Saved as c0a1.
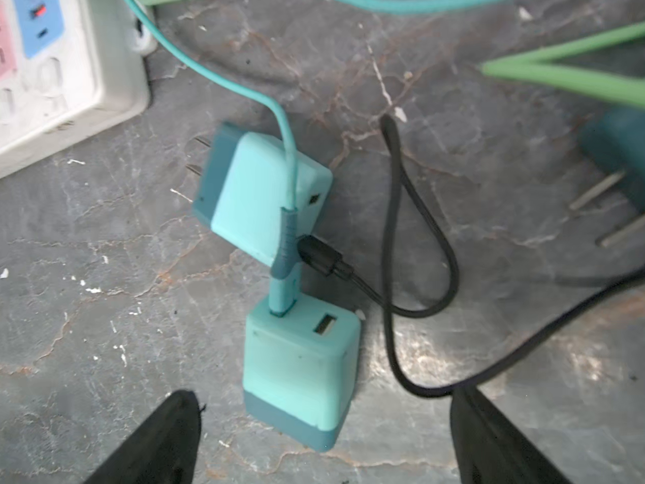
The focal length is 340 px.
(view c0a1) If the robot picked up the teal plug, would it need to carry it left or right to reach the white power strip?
left

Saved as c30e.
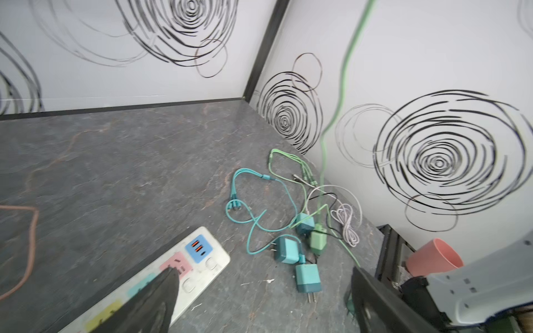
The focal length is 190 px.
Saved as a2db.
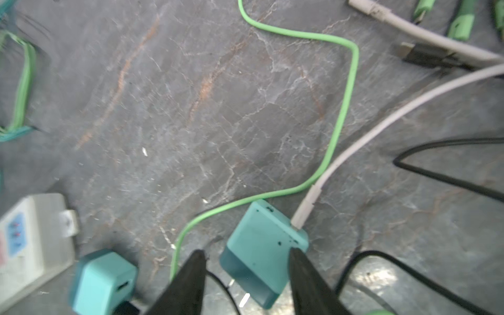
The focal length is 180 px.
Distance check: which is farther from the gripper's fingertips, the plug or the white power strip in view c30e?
the plug

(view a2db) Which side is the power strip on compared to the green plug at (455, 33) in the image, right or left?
left

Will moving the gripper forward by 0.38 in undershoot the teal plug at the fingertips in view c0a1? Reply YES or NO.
YES

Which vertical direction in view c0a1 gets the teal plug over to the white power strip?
up

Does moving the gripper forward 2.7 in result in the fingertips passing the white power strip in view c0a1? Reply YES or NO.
NO

